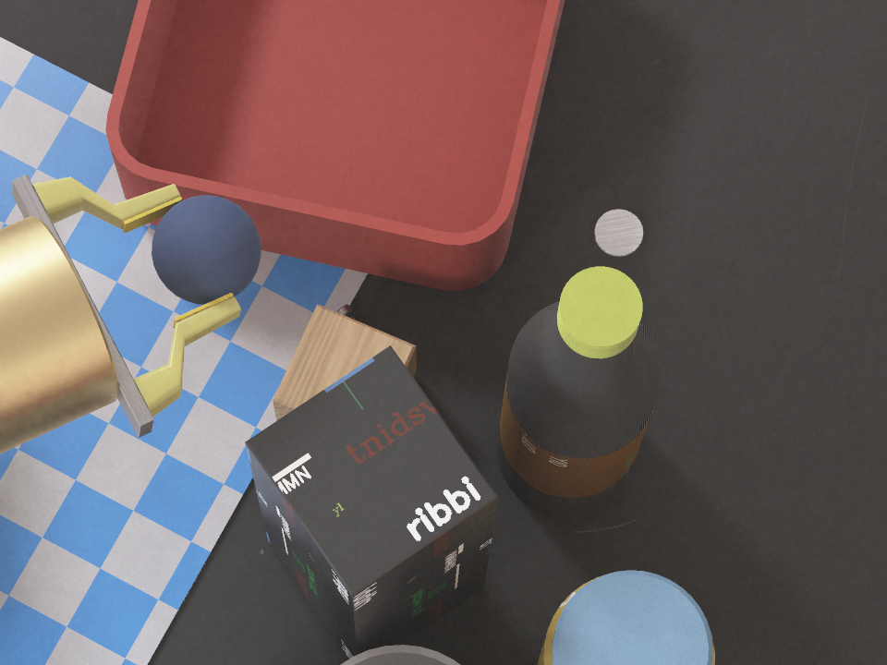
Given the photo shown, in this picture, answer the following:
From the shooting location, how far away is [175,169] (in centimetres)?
127.0

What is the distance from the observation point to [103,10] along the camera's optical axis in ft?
4.250

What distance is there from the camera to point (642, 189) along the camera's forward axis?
50.26 inches

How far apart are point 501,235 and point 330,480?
0.674ft

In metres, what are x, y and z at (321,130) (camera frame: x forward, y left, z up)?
(1.276, 0.055, 0.091)

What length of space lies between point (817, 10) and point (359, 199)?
22.8 cm

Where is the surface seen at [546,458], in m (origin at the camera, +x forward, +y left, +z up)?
(1.139, -0.041, -0.051)

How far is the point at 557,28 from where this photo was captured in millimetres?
1280

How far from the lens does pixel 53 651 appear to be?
121.6cm

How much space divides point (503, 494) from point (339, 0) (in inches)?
9.43

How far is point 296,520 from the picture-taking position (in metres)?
1.051

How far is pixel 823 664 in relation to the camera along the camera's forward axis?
1221mm

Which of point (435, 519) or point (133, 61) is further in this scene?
point (133, 61)

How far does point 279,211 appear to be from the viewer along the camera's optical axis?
1202mm

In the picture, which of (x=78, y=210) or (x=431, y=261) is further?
(x=431, y=261)

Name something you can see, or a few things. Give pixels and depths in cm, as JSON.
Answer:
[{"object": "coin", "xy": [618, 233], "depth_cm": 126.9}, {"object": "box", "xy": [374, 506], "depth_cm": 104.1}]

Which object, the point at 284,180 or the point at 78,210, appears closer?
the point at 78,210

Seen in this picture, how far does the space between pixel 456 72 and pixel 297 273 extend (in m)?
0.118
